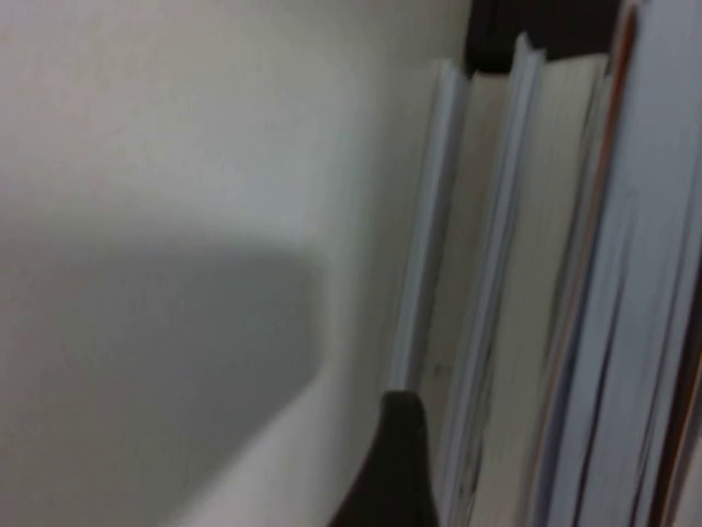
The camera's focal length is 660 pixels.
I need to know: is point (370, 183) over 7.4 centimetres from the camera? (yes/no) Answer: yes
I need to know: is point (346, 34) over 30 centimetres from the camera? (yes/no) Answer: no
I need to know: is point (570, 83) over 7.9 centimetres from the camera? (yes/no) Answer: yes
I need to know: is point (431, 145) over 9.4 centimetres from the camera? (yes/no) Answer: yes
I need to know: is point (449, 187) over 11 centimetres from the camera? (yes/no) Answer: yes
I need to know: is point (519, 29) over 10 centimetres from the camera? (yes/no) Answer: yes
